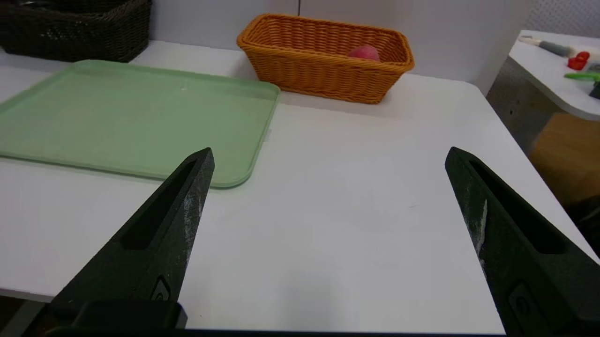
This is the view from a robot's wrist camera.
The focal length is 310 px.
Looking through the camera, the green tray is about 45 centimetres away.
The longest measurement of the orange basket at [336, 80] is around 27 centimetres.
The photo places the dark brown basket at [71, 31] at a depth of 51 centimetres.
The estimated depth of the orange basket at [336, 80] from the camera is 51 centimetres.
